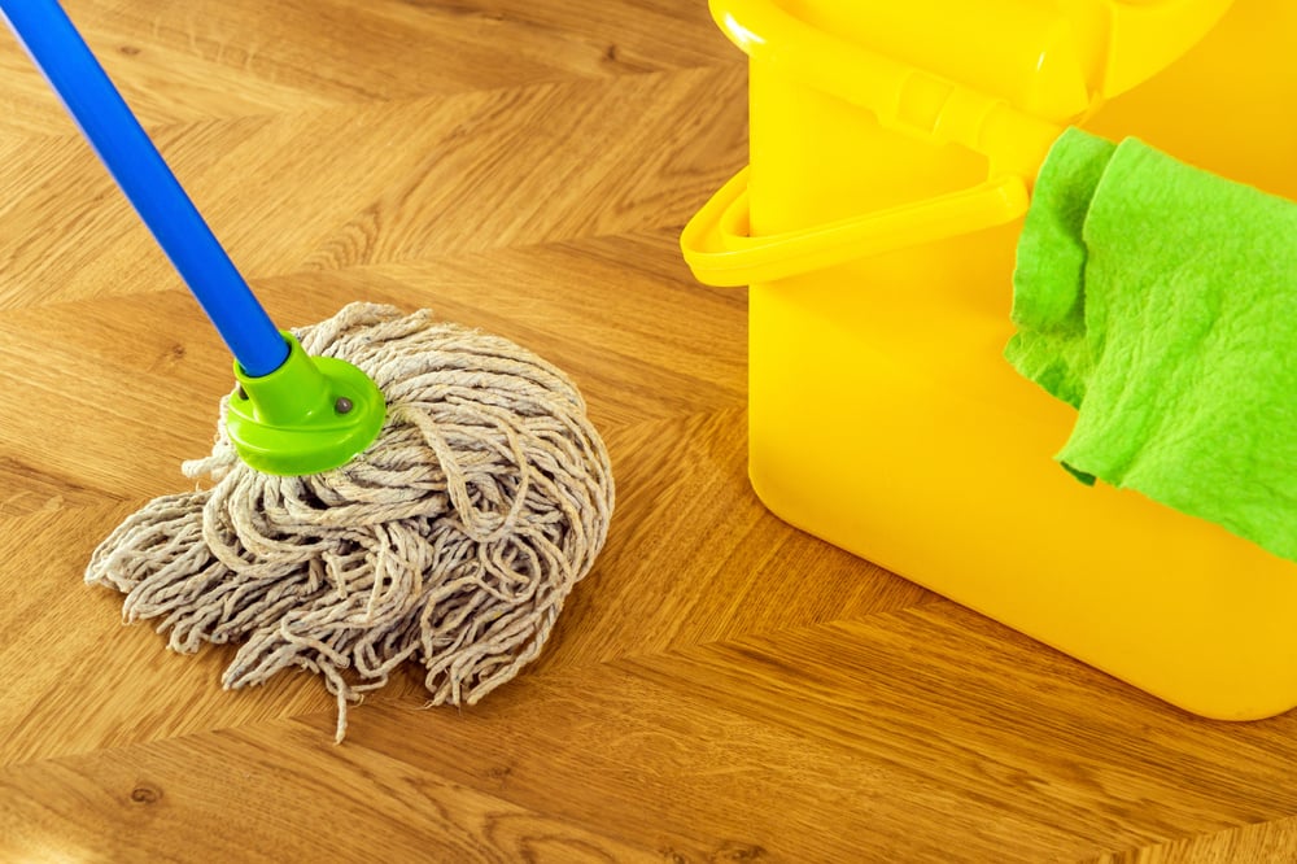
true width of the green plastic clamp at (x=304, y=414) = 0.09m.
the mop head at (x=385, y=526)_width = 0.28m.
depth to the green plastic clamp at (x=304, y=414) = 1.24m.
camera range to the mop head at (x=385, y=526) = 1.25m.
